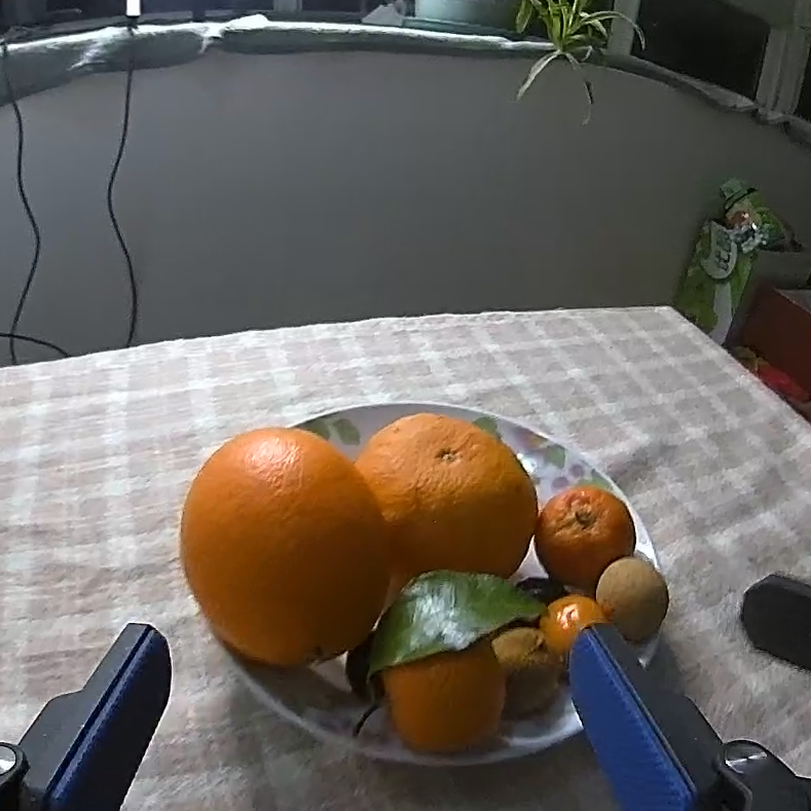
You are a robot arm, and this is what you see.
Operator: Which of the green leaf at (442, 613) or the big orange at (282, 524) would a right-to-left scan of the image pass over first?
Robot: the green leaf
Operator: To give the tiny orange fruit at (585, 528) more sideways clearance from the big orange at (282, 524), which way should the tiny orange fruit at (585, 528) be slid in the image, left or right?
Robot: right
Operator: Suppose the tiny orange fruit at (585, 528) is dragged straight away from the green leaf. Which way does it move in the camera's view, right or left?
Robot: right
